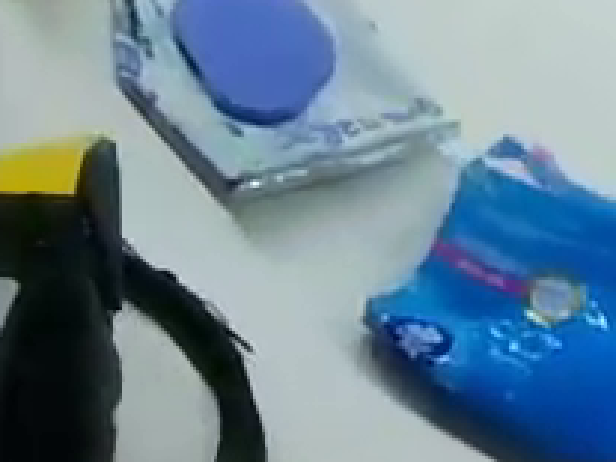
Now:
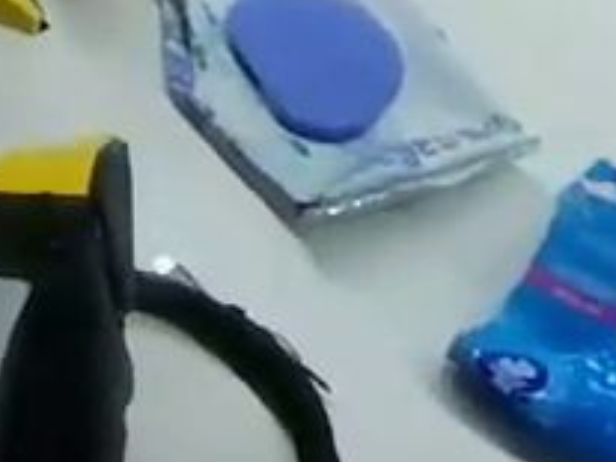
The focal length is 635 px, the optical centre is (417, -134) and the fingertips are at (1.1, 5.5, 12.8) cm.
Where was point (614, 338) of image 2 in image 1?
[516, 307]
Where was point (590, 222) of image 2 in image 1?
[493, 197]
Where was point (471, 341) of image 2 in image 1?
[380, 306]
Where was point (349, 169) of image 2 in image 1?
[278, 148]
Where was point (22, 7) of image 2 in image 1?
out of view
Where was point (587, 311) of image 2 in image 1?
[489, 281]
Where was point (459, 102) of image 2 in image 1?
[386, 88]
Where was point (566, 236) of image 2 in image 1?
[469, 210]
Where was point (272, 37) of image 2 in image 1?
[213, 28]
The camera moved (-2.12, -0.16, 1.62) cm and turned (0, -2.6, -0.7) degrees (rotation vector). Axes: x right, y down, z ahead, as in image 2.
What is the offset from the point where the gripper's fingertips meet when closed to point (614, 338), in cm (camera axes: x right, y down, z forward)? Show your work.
In image 1: (516, 307)
Lens distortion: too large to triangulate
Depth: about 13.8 cm
Right of the camera: about 5.6 cm
Down from the camera: about 13.5 cm
Offset = (right, down, depth) - fingertips = (5.6, 13.5, 13.8) - (1.1, 5.5, 12.8) = (4.5, 8.0, 1.0) cm
Between the fingers? no
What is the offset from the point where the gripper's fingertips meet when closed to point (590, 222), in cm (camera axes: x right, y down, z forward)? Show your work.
In image 1: (493, 197)
Lens distortion: too large to triangulate
Depth: about 16.2 cm
Right of the camera: about 5.1 cm
Down from the camera: about 10.5 cm
Offset = (right, down, depth) - fingertips = (5.1, 10.5, 16.2) - (1.1, 5.5, 12.8) = (4.0, 5.0, 3.4) cm
Between the fingers? no
